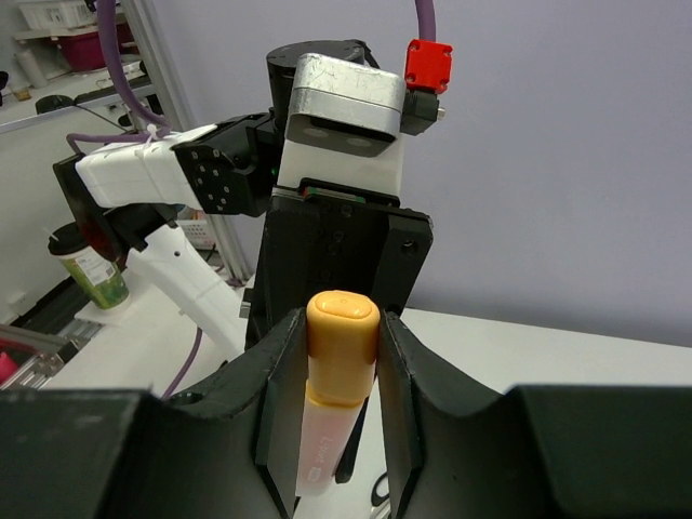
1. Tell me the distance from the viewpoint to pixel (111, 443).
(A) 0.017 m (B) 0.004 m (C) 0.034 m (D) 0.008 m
C
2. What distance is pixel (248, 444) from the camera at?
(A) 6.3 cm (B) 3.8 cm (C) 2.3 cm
A
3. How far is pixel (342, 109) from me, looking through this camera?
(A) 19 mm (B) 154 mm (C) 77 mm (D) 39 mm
B
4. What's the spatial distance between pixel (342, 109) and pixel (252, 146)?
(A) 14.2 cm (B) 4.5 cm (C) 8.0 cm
A
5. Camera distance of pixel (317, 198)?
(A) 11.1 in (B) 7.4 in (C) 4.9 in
B
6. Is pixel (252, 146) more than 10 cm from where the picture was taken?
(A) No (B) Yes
B
